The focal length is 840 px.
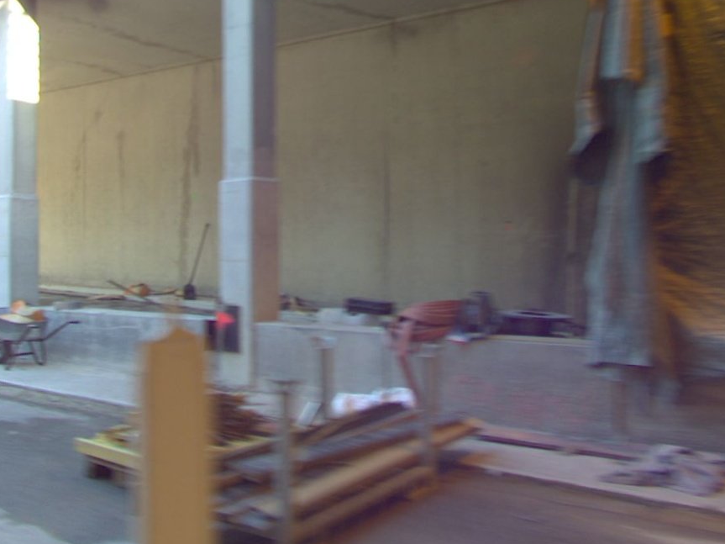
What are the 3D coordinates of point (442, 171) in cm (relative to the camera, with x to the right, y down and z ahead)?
(114, -144, 1238)

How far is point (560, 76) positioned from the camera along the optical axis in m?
11.4

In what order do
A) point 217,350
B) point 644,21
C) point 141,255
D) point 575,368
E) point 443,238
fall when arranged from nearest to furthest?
1. point 644,21
2. point 575,368
3. point 217,350
4. point 443,238
5. point 141,255

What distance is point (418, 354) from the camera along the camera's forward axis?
6.86 metres

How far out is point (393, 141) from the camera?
12.8m

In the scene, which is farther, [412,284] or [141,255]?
[141,255]

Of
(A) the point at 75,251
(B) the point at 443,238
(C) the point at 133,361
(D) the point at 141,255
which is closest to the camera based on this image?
(C) the point at 133,361

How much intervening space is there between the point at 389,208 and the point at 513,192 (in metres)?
2.01

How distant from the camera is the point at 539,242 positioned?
11.6m

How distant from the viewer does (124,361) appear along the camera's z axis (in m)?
9.23

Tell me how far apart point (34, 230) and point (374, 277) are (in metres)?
5.11

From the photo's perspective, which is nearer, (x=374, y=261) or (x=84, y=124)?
(x=374, y=261)

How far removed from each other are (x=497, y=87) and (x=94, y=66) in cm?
782

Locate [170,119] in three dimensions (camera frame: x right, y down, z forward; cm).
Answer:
(-365, -280, 1546)

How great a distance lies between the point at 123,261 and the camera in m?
16.2

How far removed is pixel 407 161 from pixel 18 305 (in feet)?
19.6

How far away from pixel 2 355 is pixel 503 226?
6788 millimetres

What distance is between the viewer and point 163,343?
350 inches

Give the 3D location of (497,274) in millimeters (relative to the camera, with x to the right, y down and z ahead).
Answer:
(1846, 23, 11911)

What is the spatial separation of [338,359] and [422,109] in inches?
233

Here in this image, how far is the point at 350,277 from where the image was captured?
13.3 m

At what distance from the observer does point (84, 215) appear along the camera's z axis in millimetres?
16841
